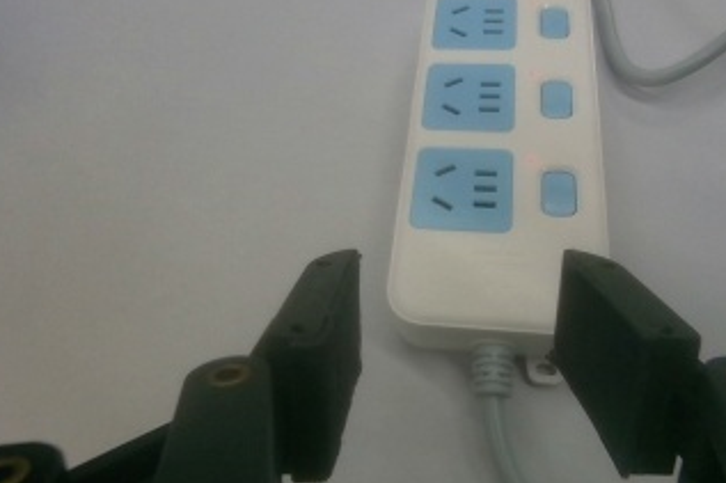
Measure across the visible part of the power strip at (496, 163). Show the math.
Actual size: about 6.9 cm
Edge pixels: (405, 156), (601, 171)
Size in pixels = sqrt((601 - 405)^2 + (171 - 156)^2) = 197 px
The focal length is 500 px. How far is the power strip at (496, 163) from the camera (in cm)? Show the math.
Depth = focal length * actual size / size in pixels = 500 * 6.9 / 197 = 17.5 cm
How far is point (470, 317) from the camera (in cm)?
15.2
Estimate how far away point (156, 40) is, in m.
0.262
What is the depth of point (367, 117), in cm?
22.8
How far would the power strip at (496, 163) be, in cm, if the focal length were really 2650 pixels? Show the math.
Depth = focal length * actual size / size in pixels = 2650 * 6.9 / 197 = 92.8 cm
